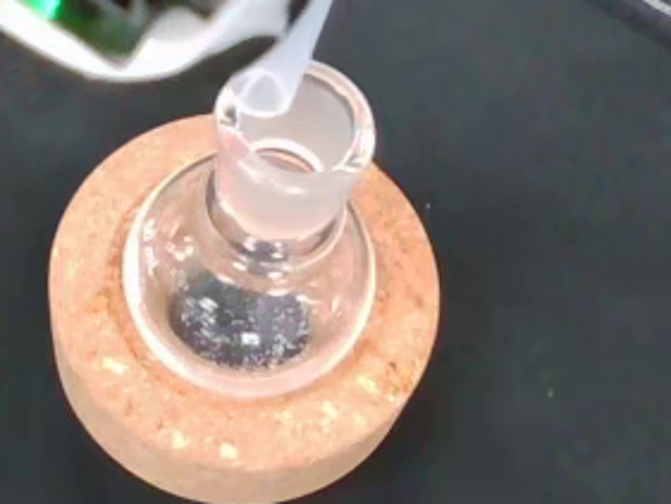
The camera's distance to the round-bottom flask located at (249, 280) comes out to 274mm.
The camera sees point (421, 206) at a depth of 342mm.
Point (665, 101) lies at roughly 366mm from the camera.
The depth at point (134, 364) is 286mm.
The real-world distance between point (665, 101) and the round-bottom flask located at (249, 280) is approximately 141mm.
The depth of point (452, 3) is 367mm.
Between point (452, 3) and point (106, 103), the distance is 90mm.
